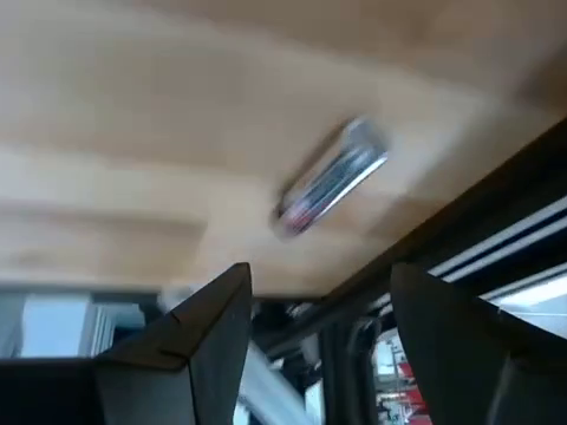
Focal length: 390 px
The lateral and vertical move bringing the gripper in line with the single silvery battery located at [331, 175] is 0.1 inches to the right and 0.9 inches up.
Looking down the gripper's axis, the fingertips are behind the single silvery battery located at [331, 175] by 1.0 inches.
